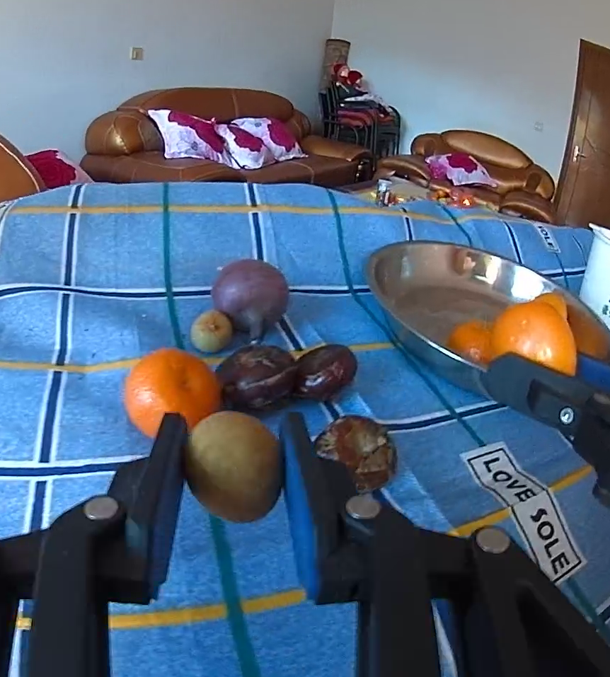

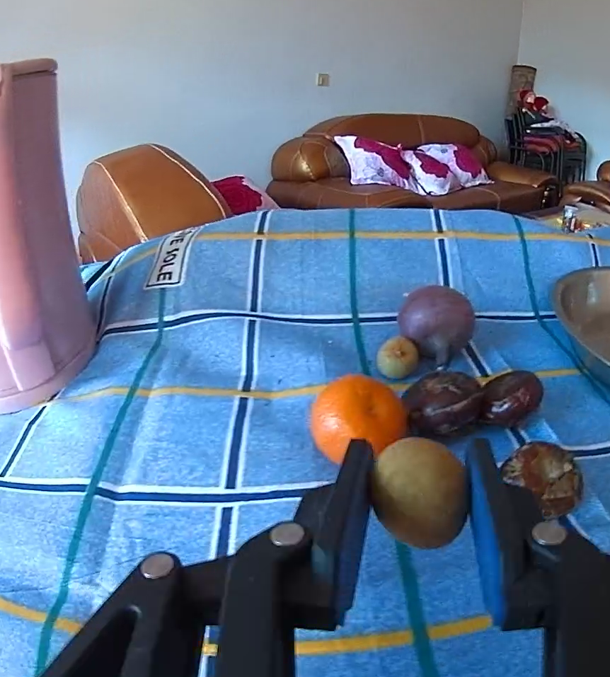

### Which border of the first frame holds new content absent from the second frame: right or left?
Right.

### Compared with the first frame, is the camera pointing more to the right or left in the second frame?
Left.

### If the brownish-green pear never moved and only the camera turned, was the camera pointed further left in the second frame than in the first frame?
Yes.

